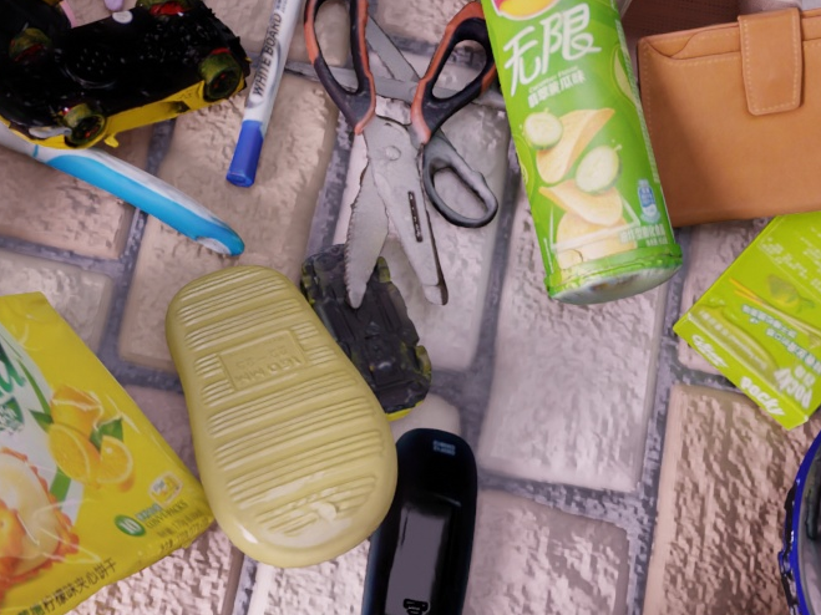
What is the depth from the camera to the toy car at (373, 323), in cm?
60.9
